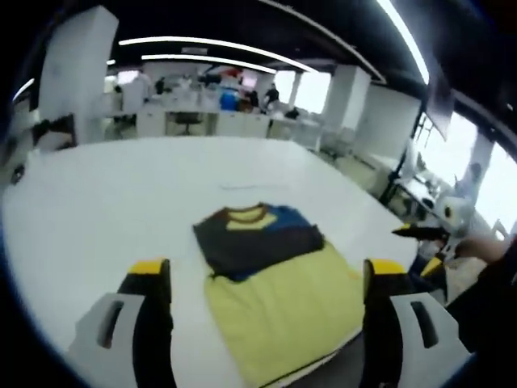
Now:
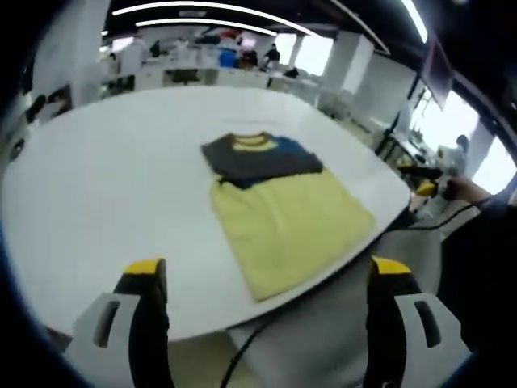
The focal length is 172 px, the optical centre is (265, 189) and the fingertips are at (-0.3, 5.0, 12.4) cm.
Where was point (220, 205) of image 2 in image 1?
[215, 304]
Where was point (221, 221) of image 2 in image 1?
[217, 322]
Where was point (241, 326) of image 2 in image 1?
out of view
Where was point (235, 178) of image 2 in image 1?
[229, 270]
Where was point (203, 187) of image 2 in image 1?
[195, 280]
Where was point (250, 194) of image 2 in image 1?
[245, 289]
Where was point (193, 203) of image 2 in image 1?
[186, 299]
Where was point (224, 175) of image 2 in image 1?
[217, 268]
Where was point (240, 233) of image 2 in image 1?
[236, 333]
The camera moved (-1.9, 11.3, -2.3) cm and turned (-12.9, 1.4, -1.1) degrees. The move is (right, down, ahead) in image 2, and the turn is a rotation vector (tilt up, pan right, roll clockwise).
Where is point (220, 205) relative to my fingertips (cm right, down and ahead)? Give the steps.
Match in image 1: (215, 304)
Lens distortion: too large to triangulate
Estimated depth ~ 31.3 cm
Right of the camera = (x - centre x) * depth / focal length = (220 - 265) * 31.3 / 172 = -8.2 cm
Down from the camera = (y - centre y) * depth / focal length = (205 - 189) * 31.3 / 172 = 2.9 cm
From the fingertips = (right, down, depth) - fingertips = (-8.2, 2.9, 31.3) - (-0.3, 5.0, 12.4) = (-7.9, -2.1, 18.9) cm
Would closing now pinch that exact spot? no
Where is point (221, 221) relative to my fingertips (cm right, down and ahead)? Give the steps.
Match in image 1: (217, 322)
Lens distortion: too large to triangulate
Estimated depth ~ 29.2 cm
Right of the camera ~ -7.7 cm
Down from the camera ~ 5.5 cm
From the fingertips = (right, down, depth) - fingertips = (-7.7, 5.5, 29.2) - (-0.3, 5.0, 12.4) = (-7.4, 0.5, 16.8) cm
Would closing now pinch that exact spot? no
